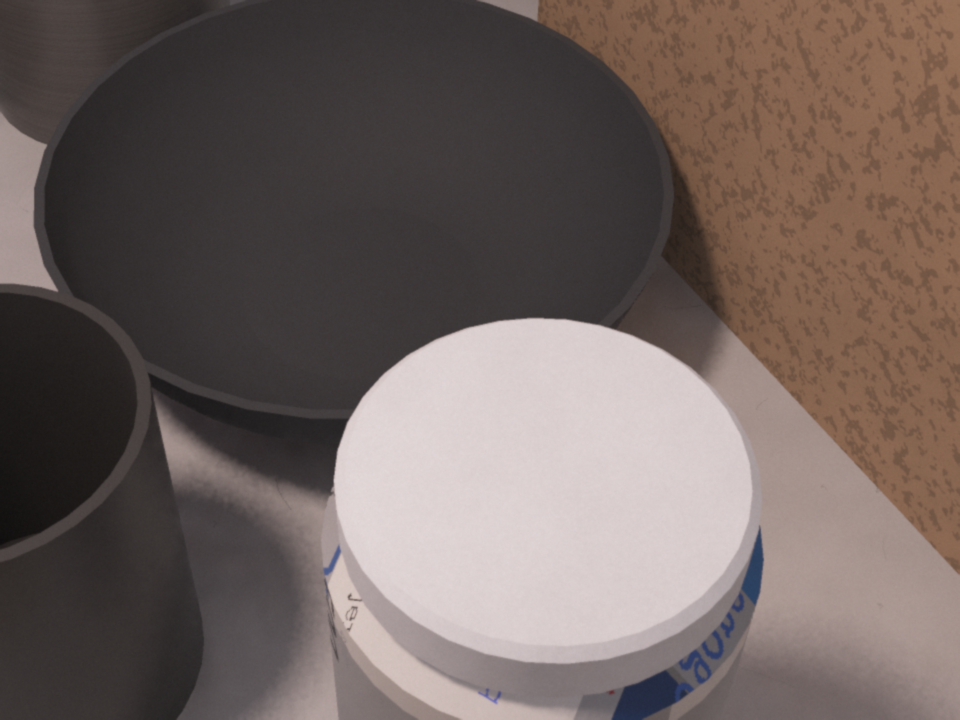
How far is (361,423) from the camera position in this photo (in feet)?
0.88

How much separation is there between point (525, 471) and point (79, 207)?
248 mm

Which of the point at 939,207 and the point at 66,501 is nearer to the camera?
the point at 939,207

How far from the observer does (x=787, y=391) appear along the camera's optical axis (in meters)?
0.47

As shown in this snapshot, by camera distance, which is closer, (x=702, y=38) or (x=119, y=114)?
(x=702, y=38)

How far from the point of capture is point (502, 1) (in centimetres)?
60.1

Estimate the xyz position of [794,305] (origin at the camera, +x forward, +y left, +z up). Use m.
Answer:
(0.448, -0.093, 0.016)

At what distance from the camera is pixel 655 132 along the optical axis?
467mm

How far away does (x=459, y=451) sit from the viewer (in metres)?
0.27

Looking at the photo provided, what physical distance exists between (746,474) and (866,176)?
0.521 ft

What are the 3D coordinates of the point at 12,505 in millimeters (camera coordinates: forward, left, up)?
(412, 128, -40)

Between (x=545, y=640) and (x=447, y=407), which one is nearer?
(x=545, y=640)

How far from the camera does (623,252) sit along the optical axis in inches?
18.27

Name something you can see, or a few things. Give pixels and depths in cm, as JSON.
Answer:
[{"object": "bowl", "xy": [346, 197], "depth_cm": 51.7}]

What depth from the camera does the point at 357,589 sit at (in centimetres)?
26.0

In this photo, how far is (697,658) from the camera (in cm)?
25.8
